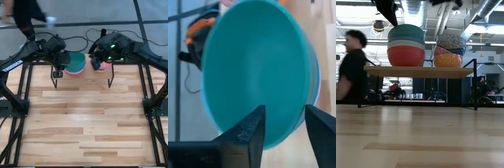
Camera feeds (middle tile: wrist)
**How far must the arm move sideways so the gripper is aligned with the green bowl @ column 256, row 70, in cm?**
3.1 cm left to line up with the green bowl @ column 256, row 70.

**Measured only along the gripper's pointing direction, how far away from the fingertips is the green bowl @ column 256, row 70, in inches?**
That'd be 4.0 in.

